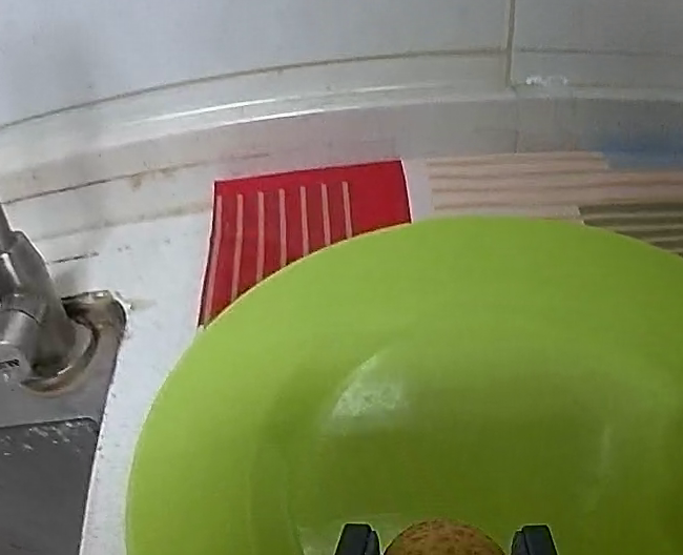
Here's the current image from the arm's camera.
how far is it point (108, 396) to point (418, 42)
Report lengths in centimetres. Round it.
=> 21
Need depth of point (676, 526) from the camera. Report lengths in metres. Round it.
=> 0.15
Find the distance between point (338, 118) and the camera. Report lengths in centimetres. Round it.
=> 30
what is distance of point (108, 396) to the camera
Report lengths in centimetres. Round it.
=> 23
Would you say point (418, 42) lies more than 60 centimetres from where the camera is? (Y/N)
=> N.
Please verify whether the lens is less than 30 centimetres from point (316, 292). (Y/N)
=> Y.
